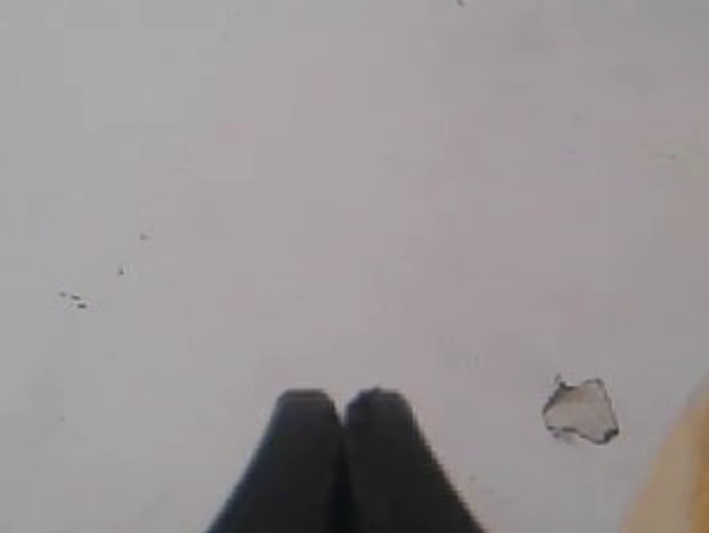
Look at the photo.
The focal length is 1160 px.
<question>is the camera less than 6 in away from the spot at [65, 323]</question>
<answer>no</answer>
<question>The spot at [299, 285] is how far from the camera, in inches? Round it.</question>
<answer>14</answer>
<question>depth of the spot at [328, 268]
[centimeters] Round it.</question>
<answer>36</answer>
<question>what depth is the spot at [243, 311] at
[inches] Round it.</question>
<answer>13</answer>
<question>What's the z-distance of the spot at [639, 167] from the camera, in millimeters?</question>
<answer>414</answer>
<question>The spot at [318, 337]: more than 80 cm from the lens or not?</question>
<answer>no</answer>
